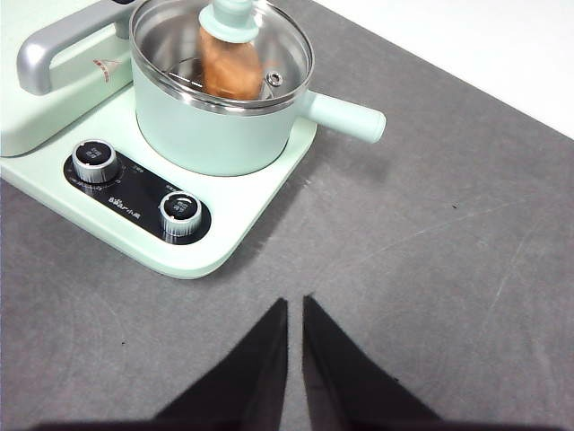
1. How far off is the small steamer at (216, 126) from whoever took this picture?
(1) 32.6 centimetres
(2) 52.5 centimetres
(1)
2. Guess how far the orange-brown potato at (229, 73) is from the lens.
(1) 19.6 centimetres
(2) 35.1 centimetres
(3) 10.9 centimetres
(2)
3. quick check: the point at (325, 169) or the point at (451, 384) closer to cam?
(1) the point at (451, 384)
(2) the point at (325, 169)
(1)
